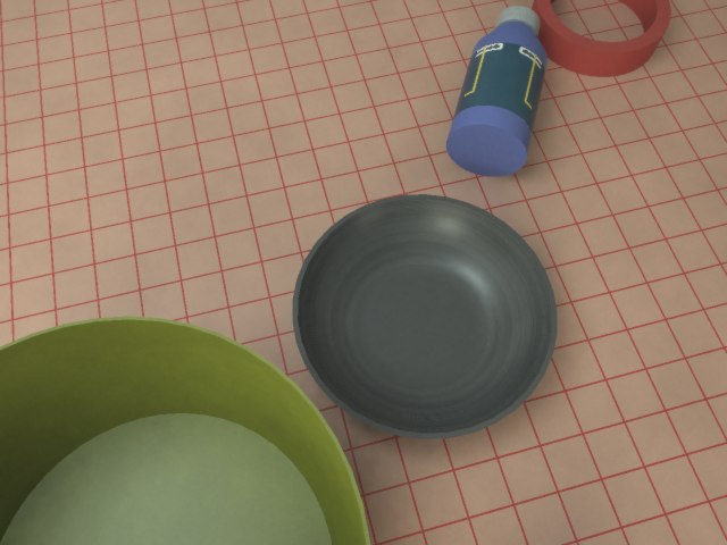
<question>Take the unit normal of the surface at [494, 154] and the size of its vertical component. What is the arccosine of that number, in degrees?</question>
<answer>90 degrees</answer>
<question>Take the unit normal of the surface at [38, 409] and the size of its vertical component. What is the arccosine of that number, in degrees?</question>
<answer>80 degrees</answer>
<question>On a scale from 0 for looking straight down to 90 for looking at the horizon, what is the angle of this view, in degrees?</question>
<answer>26 degrees</answer>
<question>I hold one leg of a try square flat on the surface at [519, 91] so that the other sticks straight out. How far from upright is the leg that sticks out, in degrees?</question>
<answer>25 degrees</answer>
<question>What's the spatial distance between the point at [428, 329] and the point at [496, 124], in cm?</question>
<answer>12.8 cm</answer>
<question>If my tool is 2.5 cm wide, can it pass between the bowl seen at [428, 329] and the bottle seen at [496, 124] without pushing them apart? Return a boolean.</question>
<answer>true</answer>
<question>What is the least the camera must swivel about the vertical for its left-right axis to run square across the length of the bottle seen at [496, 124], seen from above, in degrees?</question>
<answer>16 degrees</answer>
